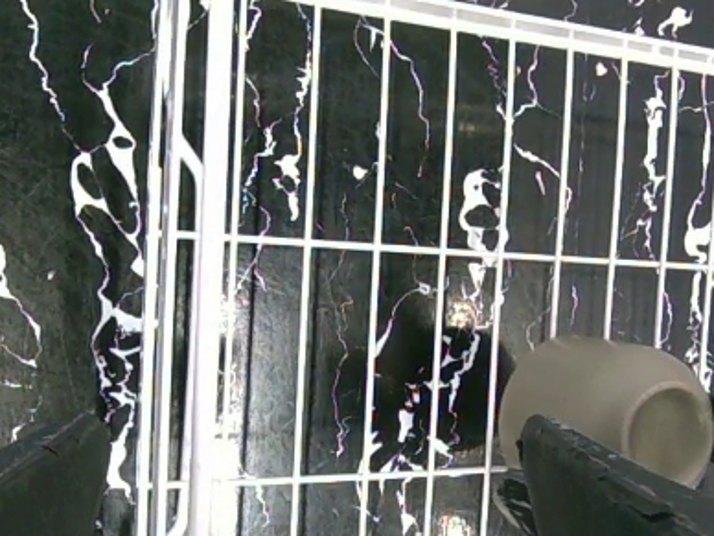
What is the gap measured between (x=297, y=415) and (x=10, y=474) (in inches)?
7.90

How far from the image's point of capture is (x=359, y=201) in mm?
310

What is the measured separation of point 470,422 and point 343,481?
0.066 m

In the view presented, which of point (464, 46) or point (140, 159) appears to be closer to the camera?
point (140, 159)

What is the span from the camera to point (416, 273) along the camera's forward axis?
0.319 meters

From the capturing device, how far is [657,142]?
14.57 inches

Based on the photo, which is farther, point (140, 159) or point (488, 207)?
point (488, 207)

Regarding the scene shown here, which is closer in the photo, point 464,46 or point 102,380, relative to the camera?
point 102,380

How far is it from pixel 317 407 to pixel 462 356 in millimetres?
72

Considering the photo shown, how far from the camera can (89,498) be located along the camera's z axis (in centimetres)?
13.0

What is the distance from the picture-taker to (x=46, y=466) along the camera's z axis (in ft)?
0.359

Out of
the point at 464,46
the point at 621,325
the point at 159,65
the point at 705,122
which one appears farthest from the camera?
the point at 705,122

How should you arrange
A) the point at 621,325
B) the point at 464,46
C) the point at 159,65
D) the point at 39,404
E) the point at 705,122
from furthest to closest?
the point at 705,122
the point at 621,325
the point at 464,46
the point at 159,65
the point at 39,404

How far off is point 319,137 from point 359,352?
9.2cm

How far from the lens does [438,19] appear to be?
0.288 meters

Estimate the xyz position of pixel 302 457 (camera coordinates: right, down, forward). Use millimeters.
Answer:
(-23, 80, 296)

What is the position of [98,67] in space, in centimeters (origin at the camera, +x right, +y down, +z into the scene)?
(-9.7, -7.5, 27.3)

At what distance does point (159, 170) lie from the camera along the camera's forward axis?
279 mm

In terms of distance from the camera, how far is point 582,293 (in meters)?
0.351

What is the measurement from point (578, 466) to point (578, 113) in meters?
0.266

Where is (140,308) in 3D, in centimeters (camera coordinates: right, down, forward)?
(-8.4, 1.6, 27.5)

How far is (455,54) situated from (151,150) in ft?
0.459

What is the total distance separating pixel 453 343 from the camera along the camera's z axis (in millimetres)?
324
